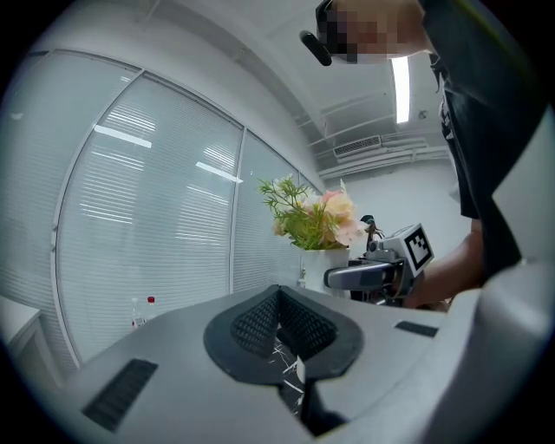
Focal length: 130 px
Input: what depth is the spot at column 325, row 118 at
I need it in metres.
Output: 1.968
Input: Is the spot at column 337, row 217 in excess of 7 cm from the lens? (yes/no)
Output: Yes
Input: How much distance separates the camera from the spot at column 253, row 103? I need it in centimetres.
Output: 130.3
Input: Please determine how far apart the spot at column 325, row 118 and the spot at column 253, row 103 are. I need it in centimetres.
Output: 142.1
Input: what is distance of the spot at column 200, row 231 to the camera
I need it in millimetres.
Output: 809
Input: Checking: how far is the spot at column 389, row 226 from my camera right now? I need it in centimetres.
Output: 212.7
